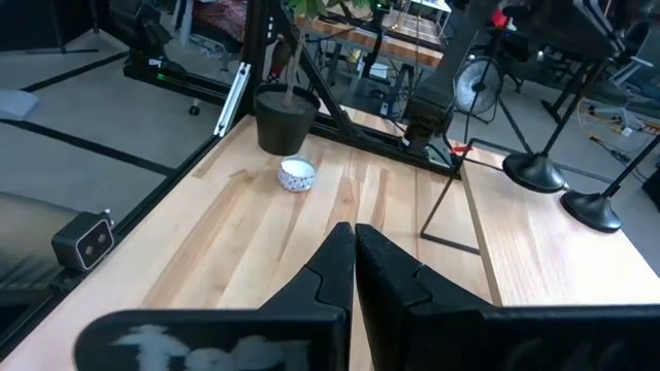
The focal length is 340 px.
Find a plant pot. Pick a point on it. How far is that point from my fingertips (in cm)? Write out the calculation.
Where the fingertips would meet: pixel (360, 242), depth ≈ 10.9 cm
Plant pot: pixel (285, 122), depth ≈ 56.5 cm
Forward = object depth - fingertip depth = 56.5 - 10.9 = 45.6 cm
Right of the fingertips ≈ -8.2 cm
Down from the fingertips ≈ -12.4 cm
Straight-line distance = √(forward² + right² + down²) = √(45.6² + (-8.2)² + (-12.4)²) = 48.0 cm
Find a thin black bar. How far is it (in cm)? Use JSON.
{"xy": [140, 163], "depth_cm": 174.8}
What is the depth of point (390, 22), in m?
1.723
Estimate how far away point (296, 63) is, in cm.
55.9
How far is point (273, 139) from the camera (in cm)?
59.5
